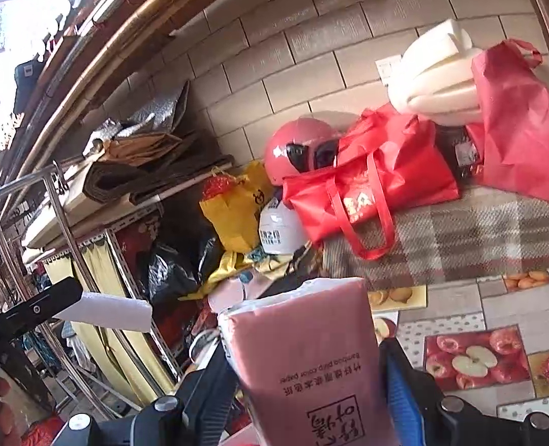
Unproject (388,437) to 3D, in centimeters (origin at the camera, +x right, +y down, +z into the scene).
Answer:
(4.0, 7.7, 8.8)

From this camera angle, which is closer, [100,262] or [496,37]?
[496,37]

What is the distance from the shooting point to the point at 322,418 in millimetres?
87

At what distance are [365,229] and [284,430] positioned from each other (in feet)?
1.962

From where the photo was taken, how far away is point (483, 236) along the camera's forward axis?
0.523m

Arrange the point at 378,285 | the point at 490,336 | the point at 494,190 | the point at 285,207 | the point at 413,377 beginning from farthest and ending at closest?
the point at 285,207
the point at 378,285
the point at 494,190
the point at 490,336
the point at 413,377

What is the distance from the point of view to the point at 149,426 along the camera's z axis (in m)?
0.065

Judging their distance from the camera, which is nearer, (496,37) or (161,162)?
(496,37)

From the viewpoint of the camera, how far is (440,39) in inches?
19.89

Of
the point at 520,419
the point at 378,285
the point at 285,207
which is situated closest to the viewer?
the point at 520,419

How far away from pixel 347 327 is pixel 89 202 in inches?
32.21

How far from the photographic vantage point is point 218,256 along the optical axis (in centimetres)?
100.5

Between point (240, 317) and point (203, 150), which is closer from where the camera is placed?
point (240, 317)

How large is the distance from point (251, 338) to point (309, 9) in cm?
101.5

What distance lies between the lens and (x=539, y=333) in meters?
0.301

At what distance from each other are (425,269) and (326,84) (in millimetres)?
613

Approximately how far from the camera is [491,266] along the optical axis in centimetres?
52.7

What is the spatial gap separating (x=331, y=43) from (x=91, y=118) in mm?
1290

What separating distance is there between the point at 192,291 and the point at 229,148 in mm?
520

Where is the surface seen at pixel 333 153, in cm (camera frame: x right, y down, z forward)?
(14.1, -17.4, 75.4)

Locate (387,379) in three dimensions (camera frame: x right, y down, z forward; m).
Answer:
(0.038, 0.053, 0.092)

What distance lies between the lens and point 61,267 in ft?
4.246

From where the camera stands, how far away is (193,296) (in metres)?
1.040
